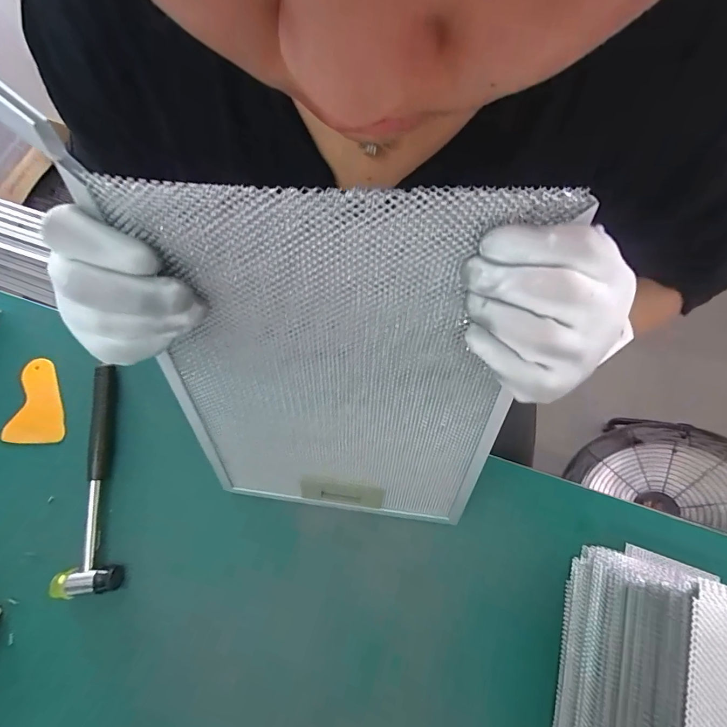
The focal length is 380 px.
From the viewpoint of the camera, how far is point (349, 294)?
0.823ft

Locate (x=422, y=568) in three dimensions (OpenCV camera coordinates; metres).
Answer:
(0.065, 0.227, 0.417)

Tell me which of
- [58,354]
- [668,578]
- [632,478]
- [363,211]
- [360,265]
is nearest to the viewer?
[363,211]

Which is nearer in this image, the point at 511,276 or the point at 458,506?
the point at 511,276

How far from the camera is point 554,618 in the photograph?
1.265ft

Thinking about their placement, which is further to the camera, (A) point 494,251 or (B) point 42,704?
(B) point 42,704

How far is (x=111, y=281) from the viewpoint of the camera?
0.188 metres

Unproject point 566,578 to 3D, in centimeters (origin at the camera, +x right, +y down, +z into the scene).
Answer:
(21.3, 22.6, 39.5)

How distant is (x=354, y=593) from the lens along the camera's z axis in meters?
0.431

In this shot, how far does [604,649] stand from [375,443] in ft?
0.896

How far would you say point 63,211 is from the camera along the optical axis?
0.605 ft

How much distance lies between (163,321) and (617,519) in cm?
48.3

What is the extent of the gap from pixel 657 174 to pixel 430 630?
17.45 inches

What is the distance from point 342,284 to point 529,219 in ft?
0.376

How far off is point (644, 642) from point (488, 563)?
141 mm

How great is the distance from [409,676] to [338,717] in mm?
83

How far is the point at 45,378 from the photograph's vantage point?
1.535 feet

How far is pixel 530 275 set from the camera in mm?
180

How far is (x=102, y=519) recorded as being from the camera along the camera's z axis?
41.1cm

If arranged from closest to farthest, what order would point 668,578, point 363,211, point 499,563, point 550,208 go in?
point 550,208
point 363,211
point 668,578
point 499,563

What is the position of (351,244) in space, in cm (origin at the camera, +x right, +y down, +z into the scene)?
(-0.7, -7.1, 22.5)

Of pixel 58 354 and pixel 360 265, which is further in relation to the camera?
pixel 58 354

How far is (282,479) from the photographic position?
0.386 metres
